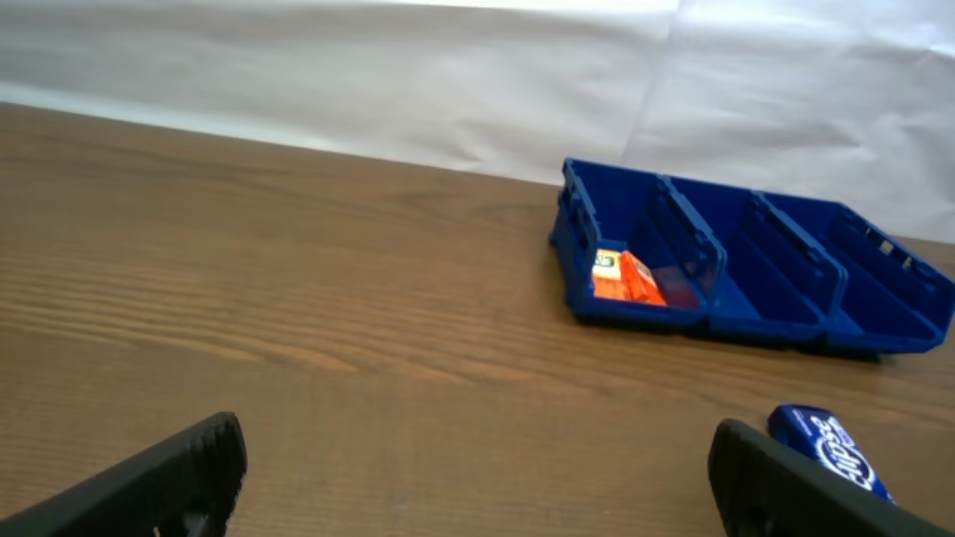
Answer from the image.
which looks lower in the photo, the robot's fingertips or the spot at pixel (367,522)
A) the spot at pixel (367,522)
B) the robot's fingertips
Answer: A
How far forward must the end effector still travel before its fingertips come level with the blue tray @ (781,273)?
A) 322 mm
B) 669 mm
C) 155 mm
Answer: A
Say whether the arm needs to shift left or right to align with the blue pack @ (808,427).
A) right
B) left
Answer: A
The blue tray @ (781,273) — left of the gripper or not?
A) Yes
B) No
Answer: B
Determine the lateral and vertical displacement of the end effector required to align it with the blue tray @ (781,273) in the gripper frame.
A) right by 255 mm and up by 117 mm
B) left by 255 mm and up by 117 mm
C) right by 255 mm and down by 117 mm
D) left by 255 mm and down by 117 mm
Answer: C
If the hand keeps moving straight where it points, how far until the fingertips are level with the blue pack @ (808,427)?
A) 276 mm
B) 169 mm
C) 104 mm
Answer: B
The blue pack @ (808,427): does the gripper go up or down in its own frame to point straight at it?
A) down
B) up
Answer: A
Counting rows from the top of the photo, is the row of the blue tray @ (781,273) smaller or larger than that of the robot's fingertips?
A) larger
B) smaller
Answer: B
